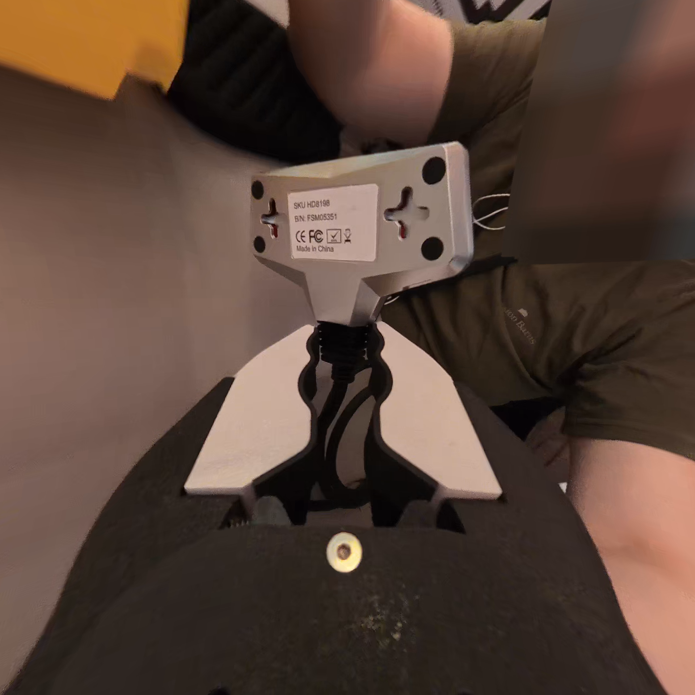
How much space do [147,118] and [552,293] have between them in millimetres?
385

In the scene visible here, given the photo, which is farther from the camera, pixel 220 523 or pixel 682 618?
pixel 682 618

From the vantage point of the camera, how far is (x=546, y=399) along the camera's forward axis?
0.517 meters

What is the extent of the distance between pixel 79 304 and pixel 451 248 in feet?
0.565

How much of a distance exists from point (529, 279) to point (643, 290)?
0.096 meters

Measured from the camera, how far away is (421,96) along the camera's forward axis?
0.295 metres

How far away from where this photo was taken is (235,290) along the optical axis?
8.11 inches

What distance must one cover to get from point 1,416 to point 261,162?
0.762 ft

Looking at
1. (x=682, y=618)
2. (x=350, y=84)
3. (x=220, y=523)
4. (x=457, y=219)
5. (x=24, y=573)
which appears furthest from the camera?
(x=350, y=84)

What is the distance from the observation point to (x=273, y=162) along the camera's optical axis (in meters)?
0.255

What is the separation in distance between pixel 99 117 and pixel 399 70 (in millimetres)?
254

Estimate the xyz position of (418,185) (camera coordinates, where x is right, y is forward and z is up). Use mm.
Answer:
(22, 92, 51)

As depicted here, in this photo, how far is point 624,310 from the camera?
0.932 feet

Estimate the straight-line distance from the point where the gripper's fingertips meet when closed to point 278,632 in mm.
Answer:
114

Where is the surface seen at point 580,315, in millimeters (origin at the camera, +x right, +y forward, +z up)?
(243, 304, 34)

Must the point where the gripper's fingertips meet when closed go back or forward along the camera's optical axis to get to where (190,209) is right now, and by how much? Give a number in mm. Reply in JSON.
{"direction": "forward", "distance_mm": 49}

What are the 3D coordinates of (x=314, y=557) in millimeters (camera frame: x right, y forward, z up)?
(-5, 49, -35)

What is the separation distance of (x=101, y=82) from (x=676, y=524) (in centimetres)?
45.9

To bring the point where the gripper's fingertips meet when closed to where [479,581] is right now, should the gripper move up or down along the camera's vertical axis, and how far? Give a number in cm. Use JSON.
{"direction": "down", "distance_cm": 4.6}

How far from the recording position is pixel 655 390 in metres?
0.250

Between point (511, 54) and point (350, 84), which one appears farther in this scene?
point (511, 54)

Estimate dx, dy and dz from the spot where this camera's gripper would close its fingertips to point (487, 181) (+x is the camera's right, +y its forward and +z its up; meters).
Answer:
(0.168, 0.204, 0.190)

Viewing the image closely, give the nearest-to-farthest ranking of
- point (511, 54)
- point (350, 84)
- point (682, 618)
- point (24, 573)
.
point (24, 573) < point (682, 618) < point (350, 84) < point (511, 54)

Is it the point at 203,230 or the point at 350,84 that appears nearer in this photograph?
the point at 203,230

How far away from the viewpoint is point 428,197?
92 mm

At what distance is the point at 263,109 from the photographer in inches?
9.08

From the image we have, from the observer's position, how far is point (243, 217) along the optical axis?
0.729 ft
